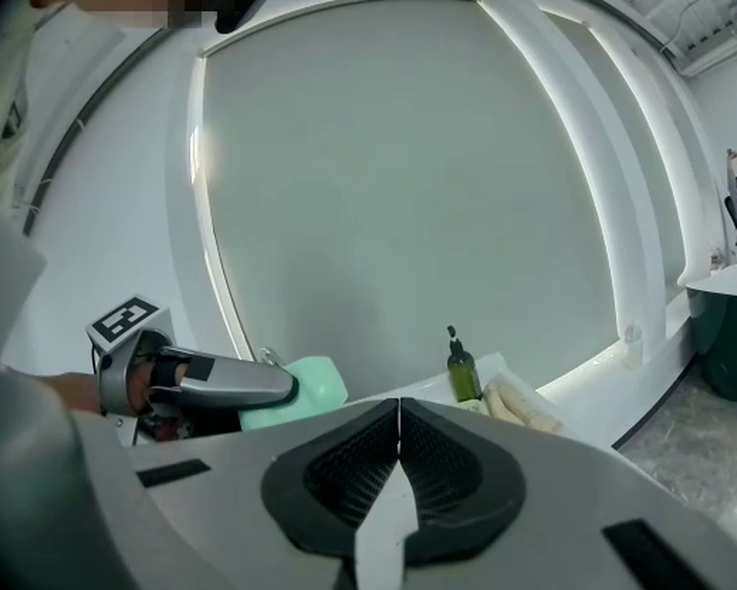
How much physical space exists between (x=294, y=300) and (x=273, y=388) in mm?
595

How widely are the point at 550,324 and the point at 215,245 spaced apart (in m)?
1.284

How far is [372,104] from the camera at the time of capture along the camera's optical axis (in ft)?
2.070

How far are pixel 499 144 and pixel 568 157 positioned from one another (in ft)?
1.146

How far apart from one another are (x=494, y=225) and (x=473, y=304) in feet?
0.938

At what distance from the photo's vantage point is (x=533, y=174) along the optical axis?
60.3cm

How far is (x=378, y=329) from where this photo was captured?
69.0cm

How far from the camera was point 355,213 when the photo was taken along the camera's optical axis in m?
0.666

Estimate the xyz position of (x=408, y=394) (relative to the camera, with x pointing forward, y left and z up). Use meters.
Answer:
(0.481, -0.091, -0.240)

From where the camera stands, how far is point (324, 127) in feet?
2.129

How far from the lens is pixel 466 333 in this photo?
672 millimetres

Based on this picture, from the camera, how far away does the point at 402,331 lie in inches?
27.00

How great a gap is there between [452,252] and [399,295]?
0.222m

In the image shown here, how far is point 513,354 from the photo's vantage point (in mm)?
662

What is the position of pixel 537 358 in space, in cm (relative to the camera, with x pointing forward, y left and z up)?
(65.4, -64.3, -24.8)

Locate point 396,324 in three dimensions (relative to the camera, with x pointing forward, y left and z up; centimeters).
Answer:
(68.5, -9.1, -9.7)

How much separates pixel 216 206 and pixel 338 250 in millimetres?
508

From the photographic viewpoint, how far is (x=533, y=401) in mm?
295
